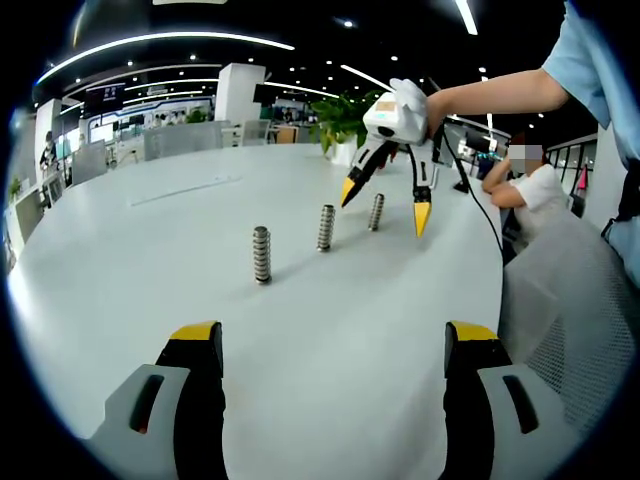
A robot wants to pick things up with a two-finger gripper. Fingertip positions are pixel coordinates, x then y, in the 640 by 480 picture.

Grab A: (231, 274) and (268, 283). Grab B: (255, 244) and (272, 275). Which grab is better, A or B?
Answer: B

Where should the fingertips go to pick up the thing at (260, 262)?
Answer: [[247, 253], [280, 261]]

